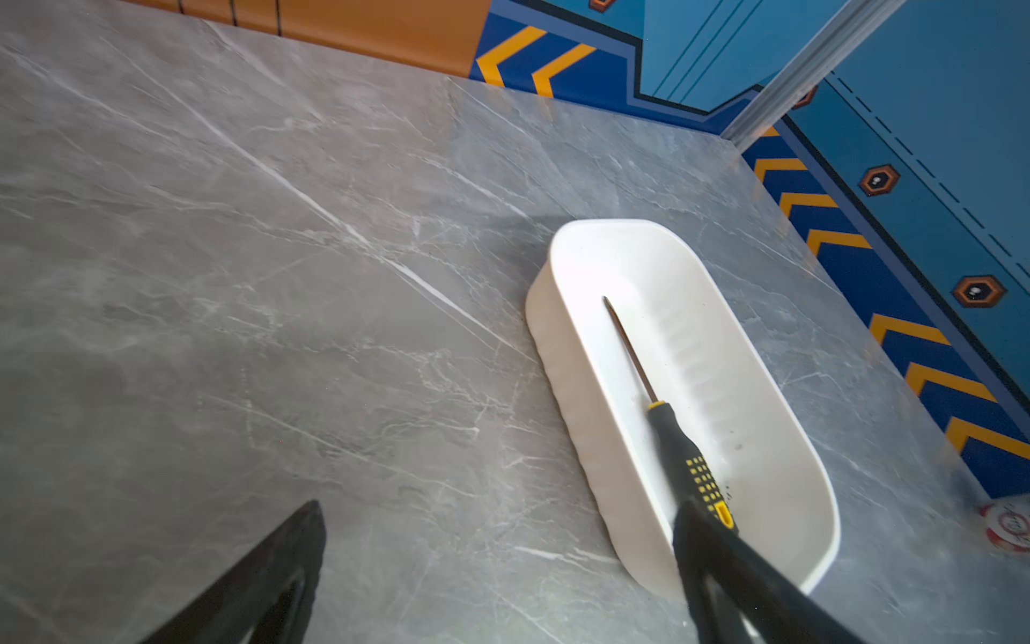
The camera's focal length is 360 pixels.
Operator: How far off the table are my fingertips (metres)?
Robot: Approximately 0.123 metres.
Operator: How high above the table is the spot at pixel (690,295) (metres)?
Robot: Approximately 0.046 metres.
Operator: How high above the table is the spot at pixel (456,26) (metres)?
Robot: Approximately 0.028 metres.
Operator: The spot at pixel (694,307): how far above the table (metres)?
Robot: Approximately 0.044 metres.
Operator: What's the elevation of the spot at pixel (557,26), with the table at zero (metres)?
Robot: Approximately 0.059 metres.
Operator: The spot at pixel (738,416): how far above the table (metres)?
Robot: Approximately 0.030 metres.
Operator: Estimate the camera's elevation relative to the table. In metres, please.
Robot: Approximately 0.221 metres.
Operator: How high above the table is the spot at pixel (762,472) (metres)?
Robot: Approximately 0.026 metres.
